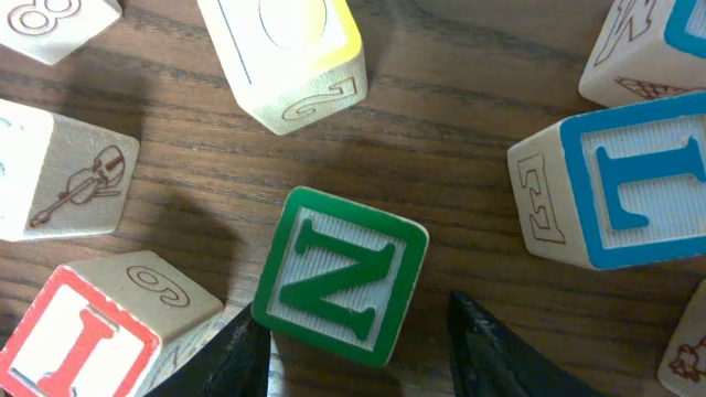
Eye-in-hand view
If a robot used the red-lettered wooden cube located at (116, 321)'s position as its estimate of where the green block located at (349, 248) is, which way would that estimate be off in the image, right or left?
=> left
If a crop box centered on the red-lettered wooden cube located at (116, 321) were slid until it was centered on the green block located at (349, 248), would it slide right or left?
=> right
